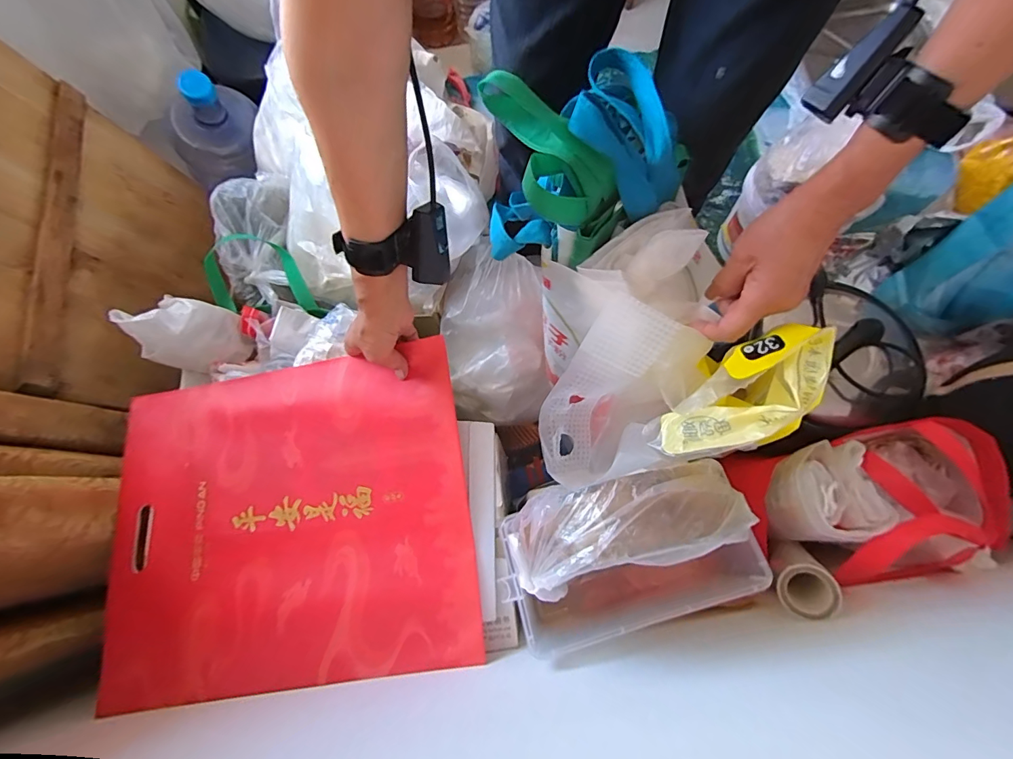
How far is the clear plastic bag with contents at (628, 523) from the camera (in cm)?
38.8
